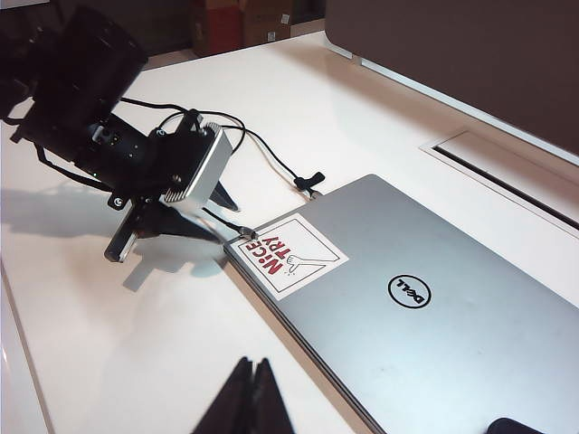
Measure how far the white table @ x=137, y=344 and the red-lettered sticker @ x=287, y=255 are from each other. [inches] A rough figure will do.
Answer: around 6 in
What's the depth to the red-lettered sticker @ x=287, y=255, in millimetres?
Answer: around 426 mm
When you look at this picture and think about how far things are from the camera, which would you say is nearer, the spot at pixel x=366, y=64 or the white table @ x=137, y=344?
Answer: the white table @ x=137, y=344
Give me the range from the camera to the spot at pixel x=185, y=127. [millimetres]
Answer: around 408 mm
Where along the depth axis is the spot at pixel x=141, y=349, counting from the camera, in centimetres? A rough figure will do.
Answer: around 36 cm
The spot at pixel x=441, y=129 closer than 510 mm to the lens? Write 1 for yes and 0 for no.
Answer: 0
